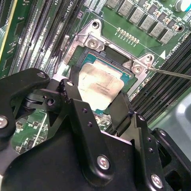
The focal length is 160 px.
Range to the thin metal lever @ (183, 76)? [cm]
11.1 centimeters

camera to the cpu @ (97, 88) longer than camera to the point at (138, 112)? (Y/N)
N

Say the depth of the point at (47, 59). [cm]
13.9 centimeters

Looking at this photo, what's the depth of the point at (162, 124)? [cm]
18.4 centimeters

